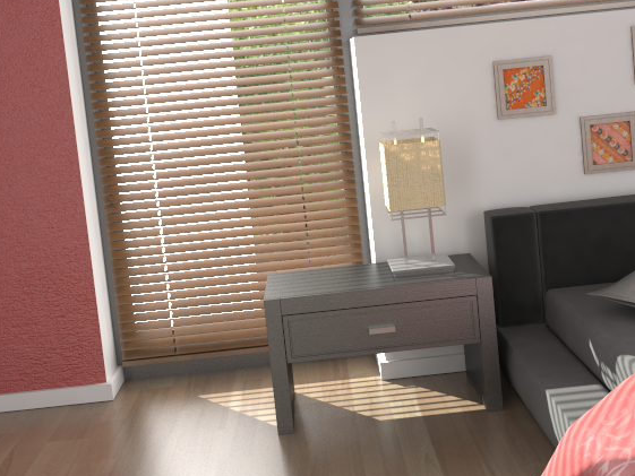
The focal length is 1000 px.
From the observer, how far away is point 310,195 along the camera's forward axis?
148 inches

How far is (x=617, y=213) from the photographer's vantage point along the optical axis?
3305mm

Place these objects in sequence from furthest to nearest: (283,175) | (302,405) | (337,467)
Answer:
(283,175), (302,405), (337,467)

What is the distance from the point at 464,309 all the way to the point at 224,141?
3.79 feet

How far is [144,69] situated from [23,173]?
1.89 ft

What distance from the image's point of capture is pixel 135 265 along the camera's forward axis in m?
3.77

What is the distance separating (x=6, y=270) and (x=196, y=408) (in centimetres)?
84

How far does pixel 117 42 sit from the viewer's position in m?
3.70

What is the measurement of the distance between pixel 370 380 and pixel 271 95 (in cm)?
110

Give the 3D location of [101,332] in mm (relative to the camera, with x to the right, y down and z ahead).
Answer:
(-776, 339, 3649)

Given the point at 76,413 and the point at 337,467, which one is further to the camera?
the point at 76,413

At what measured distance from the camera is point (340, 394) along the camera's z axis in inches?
136

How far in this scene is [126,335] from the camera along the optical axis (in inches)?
151

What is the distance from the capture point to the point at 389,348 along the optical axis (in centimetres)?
310

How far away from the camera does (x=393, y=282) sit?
10.3 feet

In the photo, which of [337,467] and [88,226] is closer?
[337,467]

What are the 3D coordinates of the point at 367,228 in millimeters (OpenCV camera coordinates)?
(189, -35, 3802)

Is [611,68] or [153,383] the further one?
[153,383]

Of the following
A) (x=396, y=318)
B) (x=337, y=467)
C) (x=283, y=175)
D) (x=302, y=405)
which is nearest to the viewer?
(x=337, y=467)

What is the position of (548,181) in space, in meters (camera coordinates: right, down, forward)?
(0.80, -0.20, 3.47)

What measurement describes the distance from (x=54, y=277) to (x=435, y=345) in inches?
55.1

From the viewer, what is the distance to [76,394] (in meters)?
3.65

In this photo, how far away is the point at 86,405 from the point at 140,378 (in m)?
0.29
